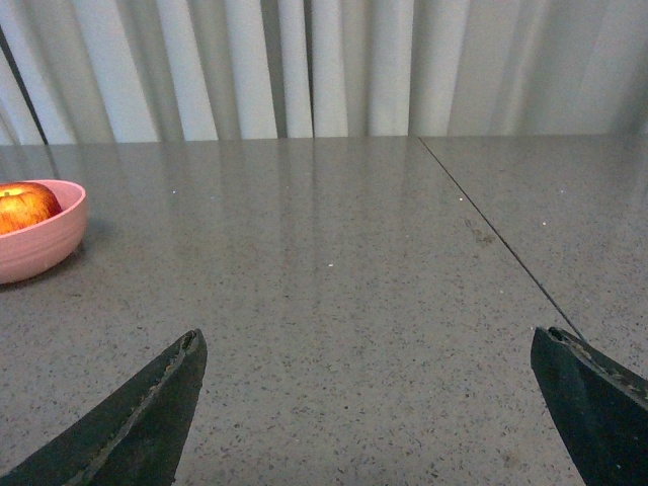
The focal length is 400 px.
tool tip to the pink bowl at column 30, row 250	32.0 centimetres
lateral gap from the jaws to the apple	left: 26.5 centimetres
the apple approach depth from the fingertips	24.1 centimetres
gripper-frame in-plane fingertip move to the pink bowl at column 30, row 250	left: 23.9 centimetres, then down: 8.9 centimetres
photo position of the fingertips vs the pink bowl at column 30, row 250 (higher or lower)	lower
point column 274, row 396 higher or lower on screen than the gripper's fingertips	lower
